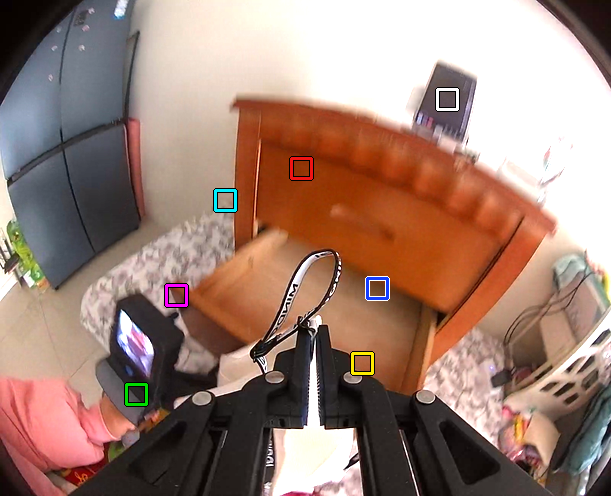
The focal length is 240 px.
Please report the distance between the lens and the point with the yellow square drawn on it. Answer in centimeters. About 36.4 cm.
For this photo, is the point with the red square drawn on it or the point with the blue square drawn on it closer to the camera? It's the point with the red square drawn on it.
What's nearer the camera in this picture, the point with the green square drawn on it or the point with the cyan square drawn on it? The point with the green square drawn on it is in front.
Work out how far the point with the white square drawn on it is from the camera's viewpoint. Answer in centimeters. I'd say 23.0 cm.
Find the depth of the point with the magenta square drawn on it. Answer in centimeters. Depth: 29.3 cm.
